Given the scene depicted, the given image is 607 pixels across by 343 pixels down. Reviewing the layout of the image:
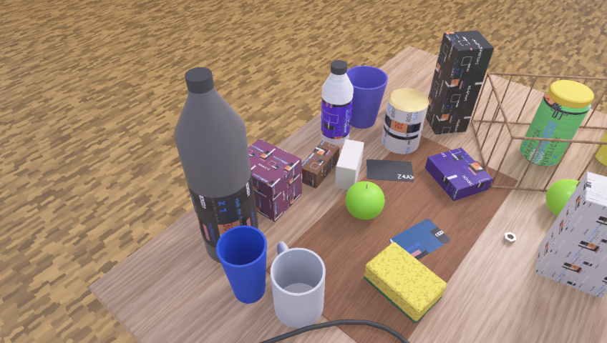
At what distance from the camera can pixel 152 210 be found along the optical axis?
64.47 inches

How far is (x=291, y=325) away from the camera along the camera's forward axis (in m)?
0.58

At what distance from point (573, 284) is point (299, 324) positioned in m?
0.41

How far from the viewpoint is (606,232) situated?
1.761 ft

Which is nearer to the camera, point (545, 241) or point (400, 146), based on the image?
point (545, 241)

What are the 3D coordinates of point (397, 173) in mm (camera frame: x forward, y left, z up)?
(791, -176, -3)

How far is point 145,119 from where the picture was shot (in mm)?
2050

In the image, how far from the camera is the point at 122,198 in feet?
5.53

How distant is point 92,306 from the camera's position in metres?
1.35

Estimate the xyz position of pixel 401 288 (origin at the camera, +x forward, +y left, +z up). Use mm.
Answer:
(581, -134, -161)

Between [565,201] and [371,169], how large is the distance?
32.0 centimetres

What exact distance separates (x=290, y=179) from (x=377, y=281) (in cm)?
21.2

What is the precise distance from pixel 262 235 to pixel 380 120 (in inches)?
18.11

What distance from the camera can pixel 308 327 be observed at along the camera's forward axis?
57.2 cm

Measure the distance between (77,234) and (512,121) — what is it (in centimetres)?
147.9

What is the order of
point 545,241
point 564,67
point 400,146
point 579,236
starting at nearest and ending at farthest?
point 579,236 → point 545,241 → point 400,146 → point 564,67

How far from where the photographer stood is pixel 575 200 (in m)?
0.56

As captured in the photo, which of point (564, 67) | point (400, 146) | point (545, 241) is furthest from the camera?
point (564, 67)

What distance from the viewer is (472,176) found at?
744mm

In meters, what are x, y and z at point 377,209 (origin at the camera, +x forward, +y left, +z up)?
(0.681, -0.119, -0.062)

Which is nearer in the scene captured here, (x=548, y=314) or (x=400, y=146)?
(x=548, y=314)

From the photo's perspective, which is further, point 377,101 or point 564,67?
point 564,67

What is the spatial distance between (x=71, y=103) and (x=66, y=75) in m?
0.30
